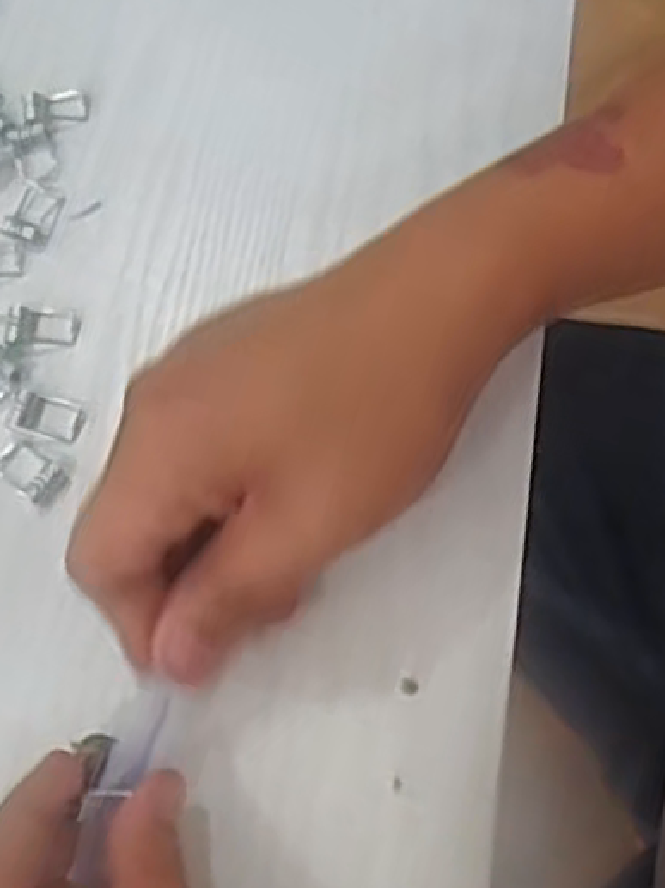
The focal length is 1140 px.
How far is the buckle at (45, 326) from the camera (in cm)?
38.7
